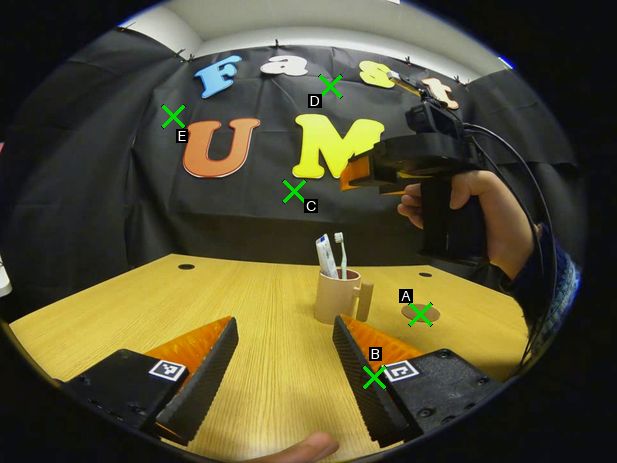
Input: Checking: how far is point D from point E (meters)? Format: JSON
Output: {"answer_m": 0.676}
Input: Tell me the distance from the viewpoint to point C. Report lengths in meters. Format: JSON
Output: {"answer_m": 0.666}
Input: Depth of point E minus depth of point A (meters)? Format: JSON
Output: {"answer_m": 0.233}
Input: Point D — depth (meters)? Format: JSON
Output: {"answer_m": 0.679}
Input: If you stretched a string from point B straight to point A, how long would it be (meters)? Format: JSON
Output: {"answer_m": 0.358}
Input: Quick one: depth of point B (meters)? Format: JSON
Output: {"answer_m": 0.067}
